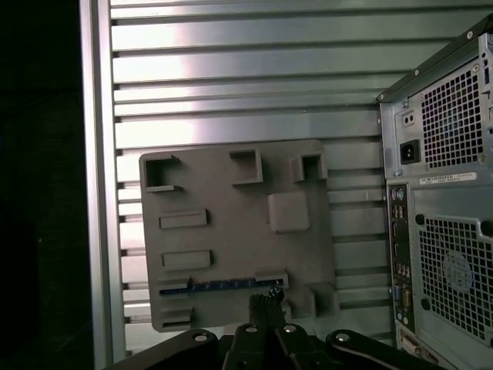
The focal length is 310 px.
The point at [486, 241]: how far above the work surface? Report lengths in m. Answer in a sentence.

It's 0.147 meters up.

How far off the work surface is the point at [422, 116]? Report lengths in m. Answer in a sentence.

It's 0.064 meters up.

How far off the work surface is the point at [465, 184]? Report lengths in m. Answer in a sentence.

It's 0.133 meters up.

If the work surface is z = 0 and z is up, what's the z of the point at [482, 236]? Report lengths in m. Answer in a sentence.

Its height is 0.144 meters.

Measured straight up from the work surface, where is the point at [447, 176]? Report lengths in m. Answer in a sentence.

Its height is 0.115 meters.

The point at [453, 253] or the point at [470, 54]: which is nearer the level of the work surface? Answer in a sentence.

The point at [453, 253] is lower.

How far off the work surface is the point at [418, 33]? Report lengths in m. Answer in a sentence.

Its height is 0.000 meters.

